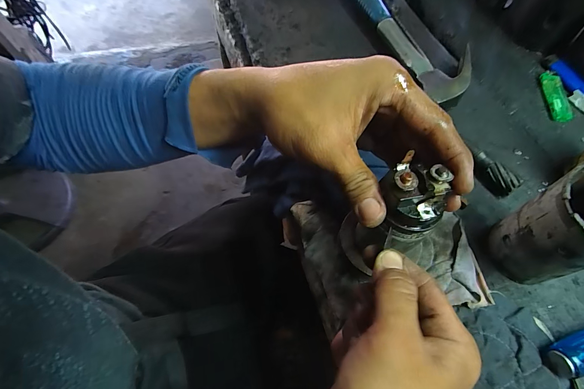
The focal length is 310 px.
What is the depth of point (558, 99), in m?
0.38
